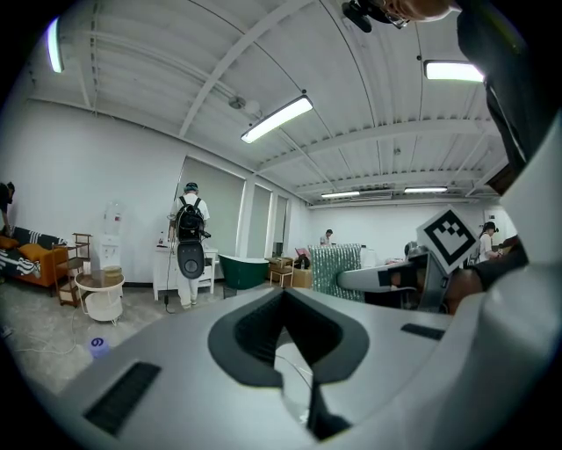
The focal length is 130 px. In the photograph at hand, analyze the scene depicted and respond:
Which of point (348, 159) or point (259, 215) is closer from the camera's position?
point (348, 159)

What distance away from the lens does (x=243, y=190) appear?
10.693ft

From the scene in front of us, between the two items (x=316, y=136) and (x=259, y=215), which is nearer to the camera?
(x=316, y=136)

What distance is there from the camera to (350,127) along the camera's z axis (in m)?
1.687

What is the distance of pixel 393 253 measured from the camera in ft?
11.305

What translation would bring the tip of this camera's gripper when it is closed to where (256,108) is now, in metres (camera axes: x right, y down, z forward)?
(-0.309, -1.464, 1.195)

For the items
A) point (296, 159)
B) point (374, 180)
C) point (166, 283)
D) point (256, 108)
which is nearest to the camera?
point (256, 108)

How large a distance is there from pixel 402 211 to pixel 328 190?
2546 mm

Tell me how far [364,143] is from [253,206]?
288.7cm

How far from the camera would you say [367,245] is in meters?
4.010

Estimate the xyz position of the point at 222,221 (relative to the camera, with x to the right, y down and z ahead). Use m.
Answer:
(-1.314, -0.061, 2.813)

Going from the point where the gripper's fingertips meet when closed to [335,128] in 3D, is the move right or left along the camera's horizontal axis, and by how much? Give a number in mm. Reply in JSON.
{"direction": "right", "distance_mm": 853}

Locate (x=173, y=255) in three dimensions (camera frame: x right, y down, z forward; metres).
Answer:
(-1.581, 0.463, 1.598)

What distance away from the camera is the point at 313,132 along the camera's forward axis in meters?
1.949

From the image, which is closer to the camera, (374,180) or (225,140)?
(225,140)

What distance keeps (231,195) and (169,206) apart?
1362 mm

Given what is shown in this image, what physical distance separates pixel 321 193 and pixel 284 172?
1.653 metres

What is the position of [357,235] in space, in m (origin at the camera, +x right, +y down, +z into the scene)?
(2.652, 0.395, 4.231)

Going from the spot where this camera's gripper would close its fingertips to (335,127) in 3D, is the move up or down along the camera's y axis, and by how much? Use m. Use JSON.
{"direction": "up", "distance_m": 1.591}

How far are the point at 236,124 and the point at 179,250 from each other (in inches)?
82.46

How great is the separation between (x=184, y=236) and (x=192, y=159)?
1.793 m

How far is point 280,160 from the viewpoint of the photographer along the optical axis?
2739mm

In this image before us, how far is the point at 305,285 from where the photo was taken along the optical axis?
2597 millimetres

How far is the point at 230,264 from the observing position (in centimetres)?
237.3

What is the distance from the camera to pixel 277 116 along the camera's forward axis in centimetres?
137.4

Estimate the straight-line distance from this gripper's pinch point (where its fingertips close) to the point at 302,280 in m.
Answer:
2.805

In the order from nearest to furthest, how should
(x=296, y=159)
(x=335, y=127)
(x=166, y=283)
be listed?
(x=166, y=283), (x=335, y=127), (x=296, y=159)
